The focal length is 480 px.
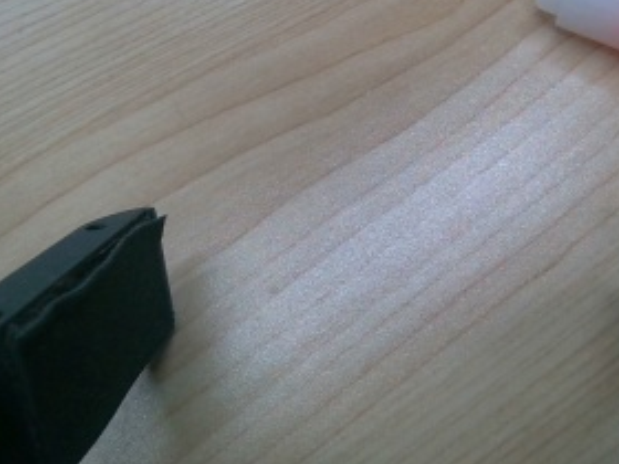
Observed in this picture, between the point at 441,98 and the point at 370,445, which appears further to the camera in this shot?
the point at 441,98

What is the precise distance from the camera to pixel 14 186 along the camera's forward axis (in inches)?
4.46

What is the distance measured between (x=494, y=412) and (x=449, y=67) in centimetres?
8.0

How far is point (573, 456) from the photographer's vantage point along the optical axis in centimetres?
7.9

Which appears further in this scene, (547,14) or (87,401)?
(547,14)

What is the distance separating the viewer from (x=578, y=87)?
0.109m

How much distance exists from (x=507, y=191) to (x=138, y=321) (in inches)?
3.02

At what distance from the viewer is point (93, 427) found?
69mm

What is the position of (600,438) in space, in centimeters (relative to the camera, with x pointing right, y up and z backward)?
(5.2, -3.7, -8.0)

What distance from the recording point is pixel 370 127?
11.0 centimetres

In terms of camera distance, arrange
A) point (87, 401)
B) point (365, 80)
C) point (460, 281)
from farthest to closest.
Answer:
point (365, 80) → point (460, 281) → point (87, 401)

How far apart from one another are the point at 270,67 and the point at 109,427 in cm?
8.5

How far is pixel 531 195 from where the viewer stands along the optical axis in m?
0.100

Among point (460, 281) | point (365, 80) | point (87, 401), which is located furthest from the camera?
point (365, 80)

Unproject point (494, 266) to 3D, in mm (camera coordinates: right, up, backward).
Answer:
(38, -7, -94)

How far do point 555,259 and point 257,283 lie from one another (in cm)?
6.2

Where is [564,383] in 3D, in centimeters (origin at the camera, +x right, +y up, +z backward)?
(4.8, -2.9, -8.4)

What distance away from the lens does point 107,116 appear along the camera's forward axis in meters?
0.119

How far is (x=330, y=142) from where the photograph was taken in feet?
0.360

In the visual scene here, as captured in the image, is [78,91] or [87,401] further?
[78,91]

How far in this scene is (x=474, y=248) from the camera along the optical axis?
0.316ft

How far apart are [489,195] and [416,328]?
1.33 inches
